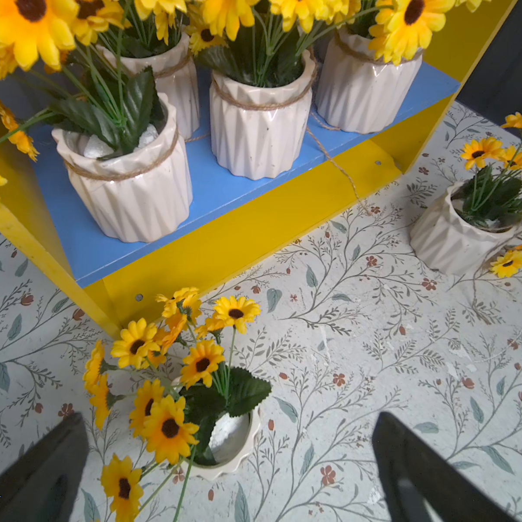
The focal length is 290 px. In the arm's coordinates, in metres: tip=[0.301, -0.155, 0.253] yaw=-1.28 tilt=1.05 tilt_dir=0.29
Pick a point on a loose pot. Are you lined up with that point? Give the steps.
Loose pot: at (220, 468)
Spot straight below the gripper: (230, 451)
Gap right in the image ≈ -0.009 m
Gap up in the image ≈ -0.011 m
Image right, in the arm's axes = (cos(yaw), sin(yaw)) = (cos(-1.28), sin(-1.28)) = (0.287, -0.958)
Image up, in the arm's axes = (-sin(yaw), cos(yaw)) = (0.958, 0.287)
Move = gap right · image right + gap up · image up = -0.009 · (0.287, -0.958) + (-0.011) · (0.958, 0.287) = (-0.013, 0.005) m
Target = tip + move = (0.301, -0.155) + (-0.013, 0.005) = (0.288, -0.150) m
Distance to move = √((-0.013)² + 0.005²) = 0.014 m
Lined up (within 0.02 m)? 0.014 < 0.02, so yes
